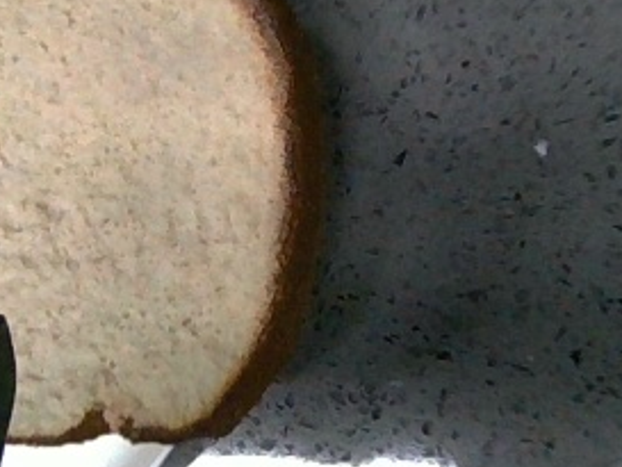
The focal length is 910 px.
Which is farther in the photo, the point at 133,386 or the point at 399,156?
the point at 399,156

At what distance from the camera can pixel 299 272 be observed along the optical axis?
16.3cm

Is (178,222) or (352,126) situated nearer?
(178,222)

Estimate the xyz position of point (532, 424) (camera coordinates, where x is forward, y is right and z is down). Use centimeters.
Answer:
(18.5, 4.4, 3.7)

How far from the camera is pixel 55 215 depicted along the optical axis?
179mm

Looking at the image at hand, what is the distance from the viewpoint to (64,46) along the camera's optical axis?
0.180m

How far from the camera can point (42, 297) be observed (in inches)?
7.02

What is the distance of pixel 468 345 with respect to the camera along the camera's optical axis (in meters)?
0.187

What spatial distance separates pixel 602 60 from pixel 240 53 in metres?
0.075

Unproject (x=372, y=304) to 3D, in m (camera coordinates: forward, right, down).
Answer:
(0.192, 0.013, 0.014)

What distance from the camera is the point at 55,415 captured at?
0.573 ft

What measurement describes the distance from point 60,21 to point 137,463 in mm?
90

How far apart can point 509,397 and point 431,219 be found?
38mm

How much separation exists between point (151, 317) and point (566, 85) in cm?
9.5

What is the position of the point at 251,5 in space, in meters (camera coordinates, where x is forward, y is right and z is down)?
(0.162, -0.011, -0.041)

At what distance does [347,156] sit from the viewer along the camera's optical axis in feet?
0.636

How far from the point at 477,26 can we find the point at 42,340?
0.109 m

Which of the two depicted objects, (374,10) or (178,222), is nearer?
(178,222)

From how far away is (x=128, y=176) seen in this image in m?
0.173

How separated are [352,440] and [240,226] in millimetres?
57

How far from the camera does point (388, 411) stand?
19.1 cm
